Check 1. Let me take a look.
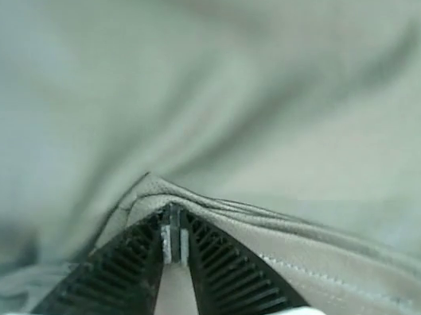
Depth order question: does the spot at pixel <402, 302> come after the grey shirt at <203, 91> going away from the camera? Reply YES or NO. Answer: YES
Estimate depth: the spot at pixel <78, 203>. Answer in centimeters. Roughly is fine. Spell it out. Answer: thirteen centimetres
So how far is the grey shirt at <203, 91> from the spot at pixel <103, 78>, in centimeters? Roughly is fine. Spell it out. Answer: three centimetres
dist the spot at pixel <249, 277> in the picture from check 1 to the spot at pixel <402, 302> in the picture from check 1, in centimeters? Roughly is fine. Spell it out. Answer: nine centimetres
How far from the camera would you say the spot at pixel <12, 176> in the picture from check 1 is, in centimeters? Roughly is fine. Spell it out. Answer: twelve centimetres
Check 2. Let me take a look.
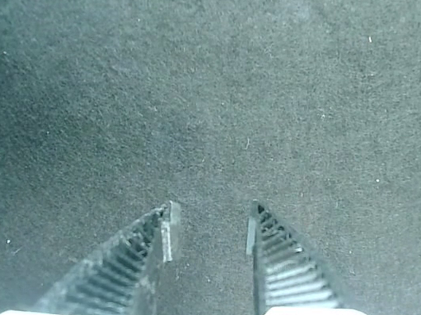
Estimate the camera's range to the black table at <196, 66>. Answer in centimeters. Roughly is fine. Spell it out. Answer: sixteen centimetres
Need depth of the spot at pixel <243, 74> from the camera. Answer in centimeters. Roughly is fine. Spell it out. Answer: sixteen centimetres
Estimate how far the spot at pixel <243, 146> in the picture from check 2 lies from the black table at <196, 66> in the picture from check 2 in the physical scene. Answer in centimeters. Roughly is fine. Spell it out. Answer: four centimetres
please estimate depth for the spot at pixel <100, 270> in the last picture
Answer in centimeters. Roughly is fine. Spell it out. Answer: nine centimetres
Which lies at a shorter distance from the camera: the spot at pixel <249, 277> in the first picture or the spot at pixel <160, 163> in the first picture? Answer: the spot at pixel <249, 277> in the first picture
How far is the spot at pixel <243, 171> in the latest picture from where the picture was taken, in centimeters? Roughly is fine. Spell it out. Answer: seventeen centimetres
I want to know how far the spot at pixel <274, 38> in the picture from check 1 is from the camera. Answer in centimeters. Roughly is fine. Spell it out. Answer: twelve centimetres
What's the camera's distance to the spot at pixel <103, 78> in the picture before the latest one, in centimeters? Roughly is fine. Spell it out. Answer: twelve centimetres
